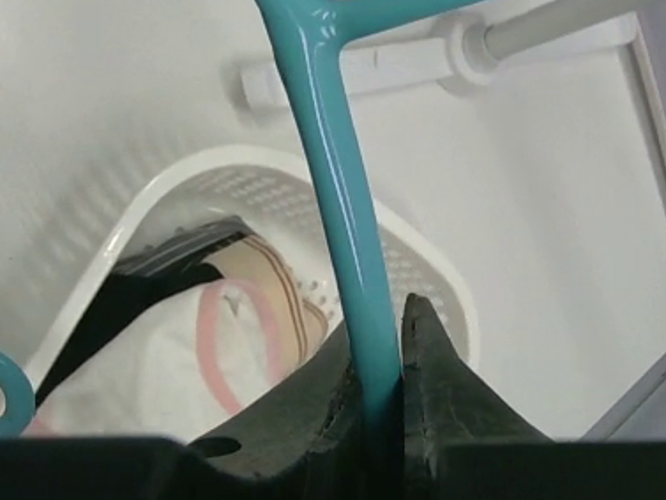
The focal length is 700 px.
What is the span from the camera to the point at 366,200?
0.093 meters

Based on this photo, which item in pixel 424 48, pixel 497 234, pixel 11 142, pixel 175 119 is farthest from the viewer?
pixel 497 234

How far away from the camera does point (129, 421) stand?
0.324 meters

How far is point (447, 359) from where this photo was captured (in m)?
0.103

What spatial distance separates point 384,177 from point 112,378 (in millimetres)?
247

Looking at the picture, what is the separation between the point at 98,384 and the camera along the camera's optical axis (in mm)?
325

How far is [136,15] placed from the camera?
0.413 m

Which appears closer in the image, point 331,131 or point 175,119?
point 331,131

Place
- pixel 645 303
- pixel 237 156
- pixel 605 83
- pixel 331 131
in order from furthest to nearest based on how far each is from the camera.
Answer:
pixel 645 303 → pixel 605 83 → pixel 237 156 → pixel 331 131

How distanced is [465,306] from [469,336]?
0.020 meters

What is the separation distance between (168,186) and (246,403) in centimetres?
11.3

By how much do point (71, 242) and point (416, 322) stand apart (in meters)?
0.326

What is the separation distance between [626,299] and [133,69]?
479mm

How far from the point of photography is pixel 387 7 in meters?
0.082

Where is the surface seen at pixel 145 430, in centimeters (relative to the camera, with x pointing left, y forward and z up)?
(8.2, 32.6, -8.0)

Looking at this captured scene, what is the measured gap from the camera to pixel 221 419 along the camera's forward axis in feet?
1.131

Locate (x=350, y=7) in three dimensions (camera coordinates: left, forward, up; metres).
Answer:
(-0.002, 0.083, 0.029)

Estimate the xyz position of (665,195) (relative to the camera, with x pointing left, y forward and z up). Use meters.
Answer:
(-0.331, 0.660, 0.054)

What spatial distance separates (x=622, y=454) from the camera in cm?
3.2

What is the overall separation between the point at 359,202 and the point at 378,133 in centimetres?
41.2

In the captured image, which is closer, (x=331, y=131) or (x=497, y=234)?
(x=331, y=131)

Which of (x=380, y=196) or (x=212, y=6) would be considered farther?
(x=380, y=196)

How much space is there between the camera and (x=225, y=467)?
0.067m
